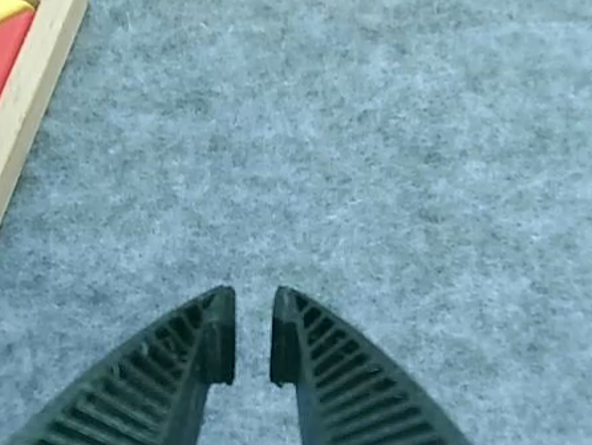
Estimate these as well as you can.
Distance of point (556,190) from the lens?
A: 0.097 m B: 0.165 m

B: 0.165 m

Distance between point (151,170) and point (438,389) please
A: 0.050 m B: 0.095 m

B: 0.095 m

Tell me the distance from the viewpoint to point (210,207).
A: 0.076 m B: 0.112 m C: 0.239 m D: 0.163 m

D: 0.163 m

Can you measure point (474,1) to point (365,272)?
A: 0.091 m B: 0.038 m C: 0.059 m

A: 0.091 m

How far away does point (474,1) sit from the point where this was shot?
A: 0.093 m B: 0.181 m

B: 0.181 m

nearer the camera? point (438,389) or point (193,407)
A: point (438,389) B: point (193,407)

B: point (193,407)

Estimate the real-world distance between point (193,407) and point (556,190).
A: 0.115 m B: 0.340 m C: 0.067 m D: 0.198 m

A: 0.115 m

